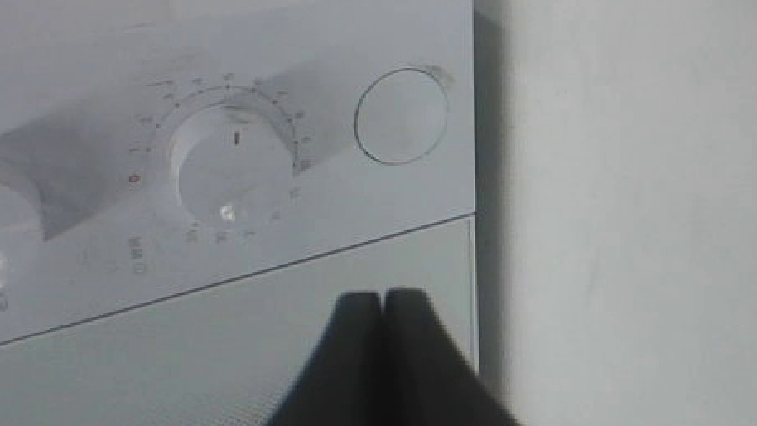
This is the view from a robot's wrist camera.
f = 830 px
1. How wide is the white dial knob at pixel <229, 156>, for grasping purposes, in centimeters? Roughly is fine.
4 centimeters wide.
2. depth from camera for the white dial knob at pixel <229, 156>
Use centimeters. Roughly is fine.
Around 25 centimeters.
